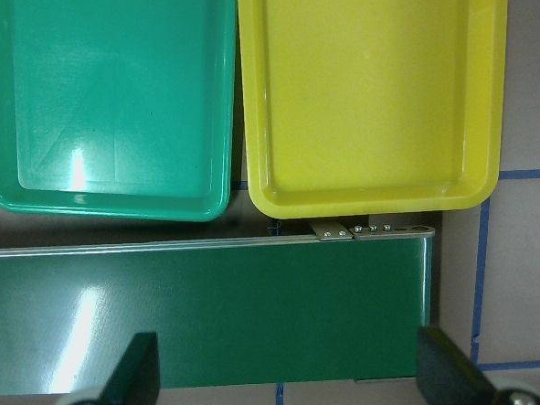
Required end-effector translation to the green tray near (108, 61)? -> Left: 16.4cm, up: 15.4cm, forward: 30.1cm.
